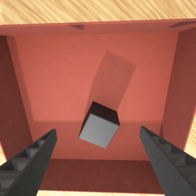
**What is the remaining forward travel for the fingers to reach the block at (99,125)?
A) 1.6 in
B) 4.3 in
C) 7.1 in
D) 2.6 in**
A)

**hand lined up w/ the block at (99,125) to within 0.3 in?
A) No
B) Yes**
A)

